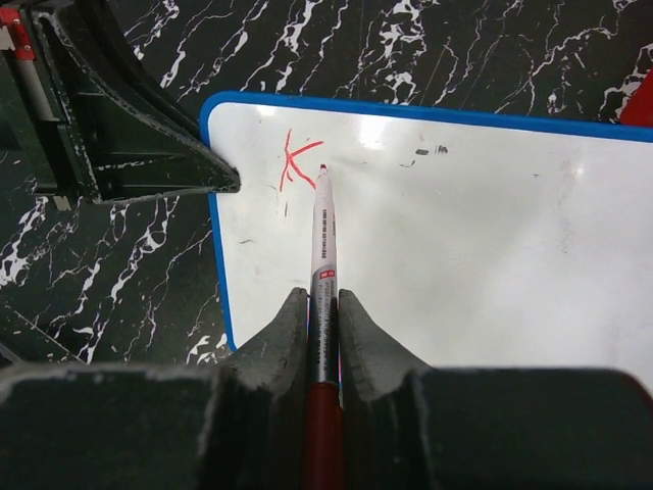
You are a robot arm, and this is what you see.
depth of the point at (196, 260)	380 millimeters
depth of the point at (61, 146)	209 millimeters
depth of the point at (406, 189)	228 millimeters
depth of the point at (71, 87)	190 millimeters
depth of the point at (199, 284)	374 millimeters
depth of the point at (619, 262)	201 millimeters
